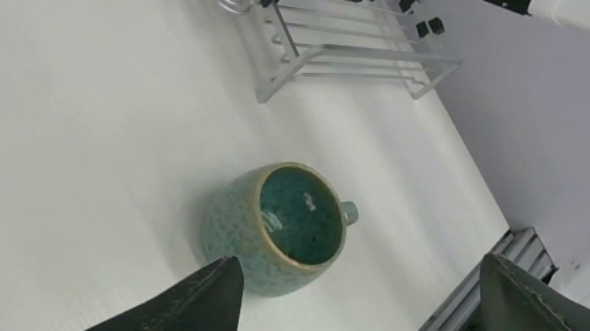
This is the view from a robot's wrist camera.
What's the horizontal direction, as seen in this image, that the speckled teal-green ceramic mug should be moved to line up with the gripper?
right
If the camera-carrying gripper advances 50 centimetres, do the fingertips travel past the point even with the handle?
Yes
